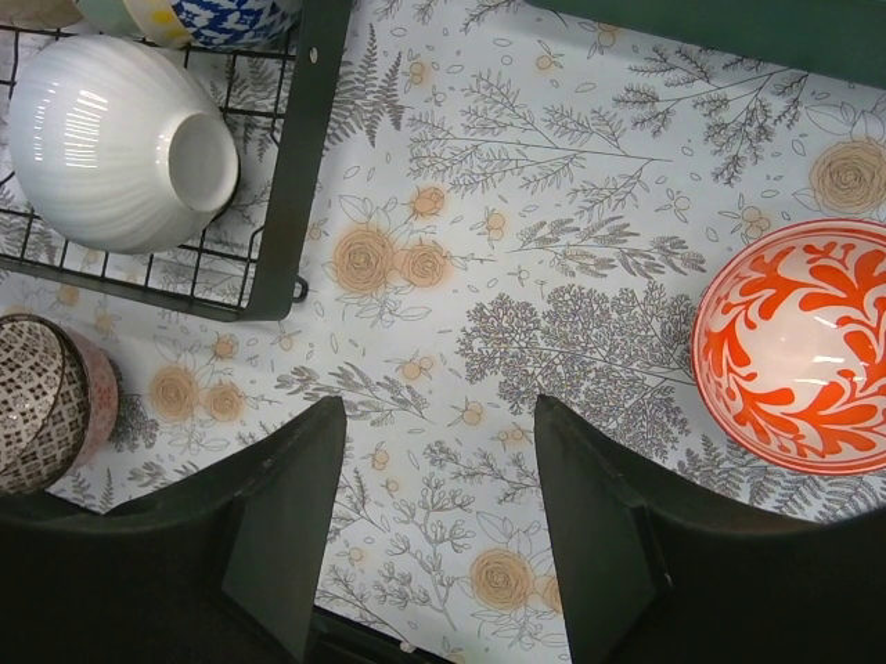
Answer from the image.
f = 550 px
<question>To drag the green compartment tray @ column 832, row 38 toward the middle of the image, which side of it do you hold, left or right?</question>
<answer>Left.</answer>
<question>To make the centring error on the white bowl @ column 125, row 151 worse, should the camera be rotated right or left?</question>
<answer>Right.</answer>
